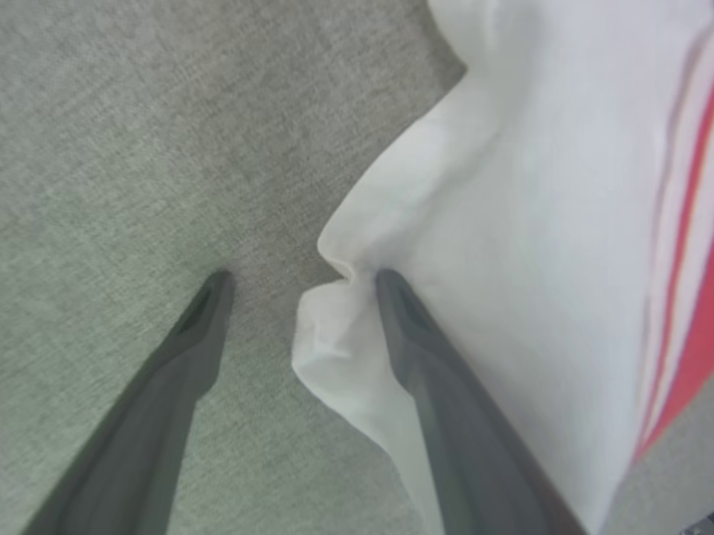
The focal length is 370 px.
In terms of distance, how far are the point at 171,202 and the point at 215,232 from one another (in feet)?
0.037

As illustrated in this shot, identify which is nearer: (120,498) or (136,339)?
(120,498)

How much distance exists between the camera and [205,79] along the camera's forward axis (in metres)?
0.068

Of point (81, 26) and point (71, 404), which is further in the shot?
point (71, 404)

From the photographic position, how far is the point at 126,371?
0.084 meters

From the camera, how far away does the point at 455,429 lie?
67 mm

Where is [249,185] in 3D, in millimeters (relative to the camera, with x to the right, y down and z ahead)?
(-24, -18, 79)

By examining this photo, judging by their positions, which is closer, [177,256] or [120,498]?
[120,498]

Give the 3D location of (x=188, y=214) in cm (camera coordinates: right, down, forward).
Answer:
(-3.7, -1.2, 7.6)

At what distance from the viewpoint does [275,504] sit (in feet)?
0.346

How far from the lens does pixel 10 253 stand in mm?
72

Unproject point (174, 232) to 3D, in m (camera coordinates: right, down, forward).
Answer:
(-0.041, -0.008, 0.077)

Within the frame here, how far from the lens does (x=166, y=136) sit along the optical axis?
7.0 centimetres

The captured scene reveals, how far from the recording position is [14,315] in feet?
0.248

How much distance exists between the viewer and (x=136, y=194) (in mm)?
72

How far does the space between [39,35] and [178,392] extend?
0.075m

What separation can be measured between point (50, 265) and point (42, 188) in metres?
0.017

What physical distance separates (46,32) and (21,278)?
53 mm

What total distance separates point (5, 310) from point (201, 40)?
0.249ft

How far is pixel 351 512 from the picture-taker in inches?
4.39
